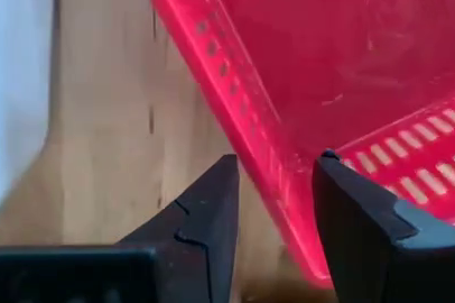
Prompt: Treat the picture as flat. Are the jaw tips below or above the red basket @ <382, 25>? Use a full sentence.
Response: The jaw tips appear below the red basket @ <382, 25> in the picture.

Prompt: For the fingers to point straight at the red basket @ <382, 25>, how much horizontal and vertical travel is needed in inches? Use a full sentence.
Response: To face the red basket @ <382, 25> head-on, the hand should translate 1.9 in to the right and 1.3 in up.

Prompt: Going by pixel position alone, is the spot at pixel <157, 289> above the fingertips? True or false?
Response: False.

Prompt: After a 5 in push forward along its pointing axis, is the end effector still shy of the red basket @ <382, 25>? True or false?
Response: False

